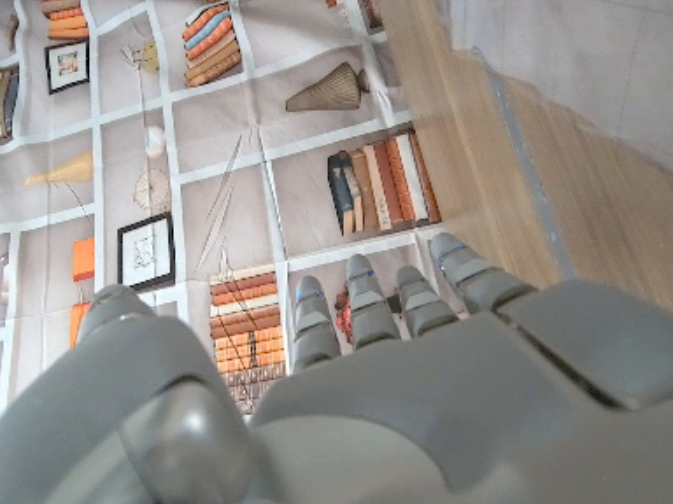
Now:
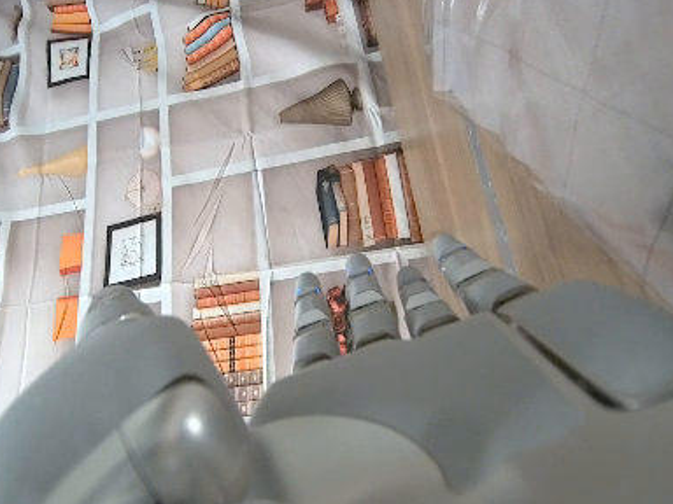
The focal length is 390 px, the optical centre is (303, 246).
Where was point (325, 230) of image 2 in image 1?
[339, 216]
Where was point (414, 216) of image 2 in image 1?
[431, 196]
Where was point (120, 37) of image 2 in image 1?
[118, 38]
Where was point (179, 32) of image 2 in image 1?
[178, 28]
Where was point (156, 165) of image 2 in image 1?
[163, 164]
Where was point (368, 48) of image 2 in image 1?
[372, 29]
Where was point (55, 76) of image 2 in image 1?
[55, 82]
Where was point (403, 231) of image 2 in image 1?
[421, 212]
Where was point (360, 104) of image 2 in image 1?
[367, 86]
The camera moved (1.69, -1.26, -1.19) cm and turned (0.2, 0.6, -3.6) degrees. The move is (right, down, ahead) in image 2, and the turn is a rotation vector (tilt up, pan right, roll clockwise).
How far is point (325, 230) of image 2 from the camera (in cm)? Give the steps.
Match in image 1: (339, 216)
Lens distortion: small
With the camera's turn undone = (339, 216) rotated by (-0.2, -0.6, 3.6) degrees = (337, 220)
Shift in x = 337 - 325 = 12 px
Pixels from centre = 337 - 303 = 34 px
Depth = (focal length · move right - pixels from centre · move ahead) / shift = (390 · 1.69 - 34 · (-1.19)) / 12 = (659.1 - (-40.46)) / 12 = 699.56 / 12 = 58.3 cm
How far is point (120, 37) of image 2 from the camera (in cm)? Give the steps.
Match in image 1: (118, 38)
Lens distortion: small, but non-square pixels can throw off triangulation
Depth by eye ≈ 76.5 cm
